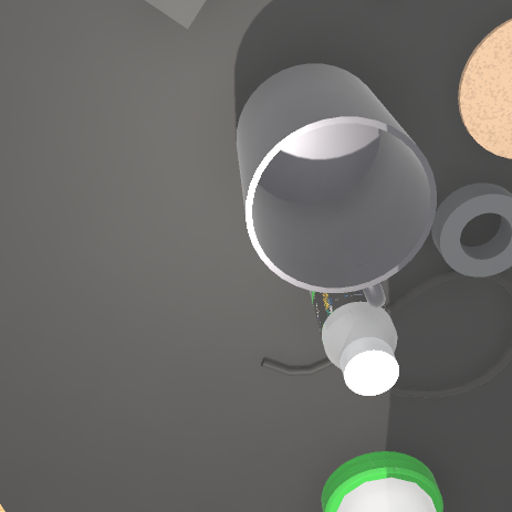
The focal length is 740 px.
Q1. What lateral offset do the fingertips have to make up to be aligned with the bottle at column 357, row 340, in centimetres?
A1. 7.4 cm to the right.

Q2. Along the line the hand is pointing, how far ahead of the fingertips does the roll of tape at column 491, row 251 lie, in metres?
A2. 0.336 m.

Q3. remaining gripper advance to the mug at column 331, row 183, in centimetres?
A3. 34.2 cm.

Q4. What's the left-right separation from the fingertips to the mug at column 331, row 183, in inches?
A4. 2.6 in to the right.

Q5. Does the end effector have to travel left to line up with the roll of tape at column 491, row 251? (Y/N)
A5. N.

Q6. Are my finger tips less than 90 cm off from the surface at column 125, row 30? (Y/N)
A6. Y.

